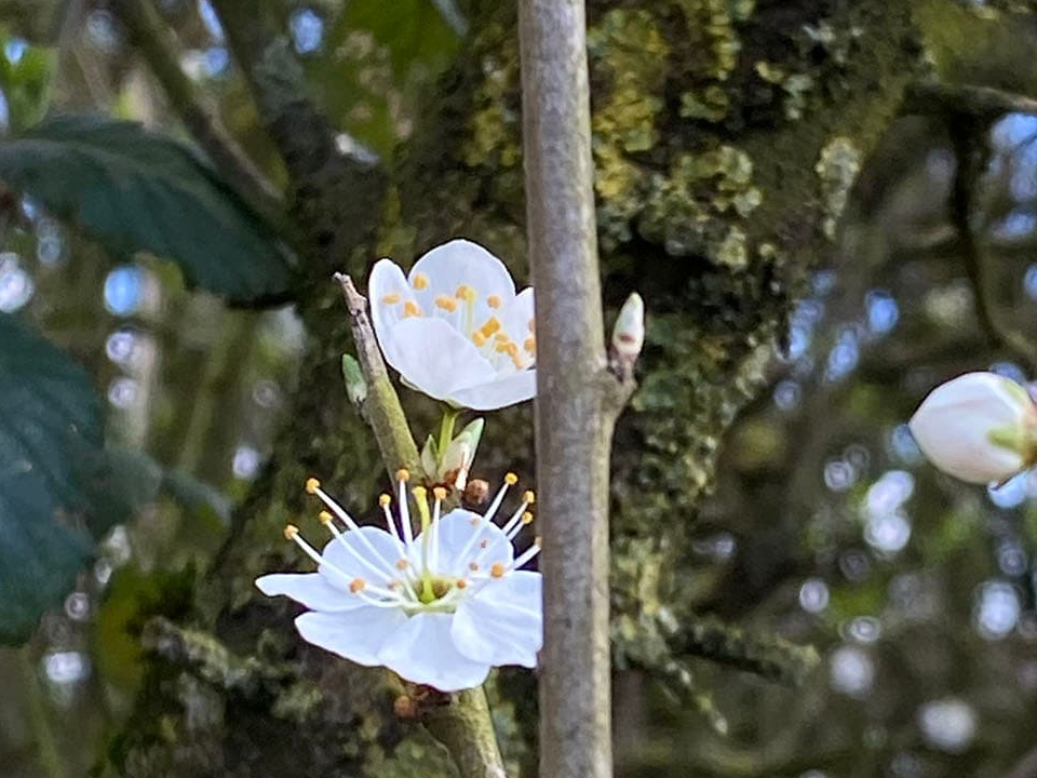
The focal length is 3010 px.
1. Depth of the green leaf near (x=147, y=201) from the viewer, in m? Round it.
Estimated at 0.30 meters.
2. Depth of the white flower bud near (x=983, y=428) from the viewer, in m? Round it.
Estimated at 0.19 meters.
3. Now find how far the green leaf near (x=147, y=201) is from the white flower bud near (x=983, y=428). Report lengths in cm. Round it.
Around 14 centimeters, point to point.
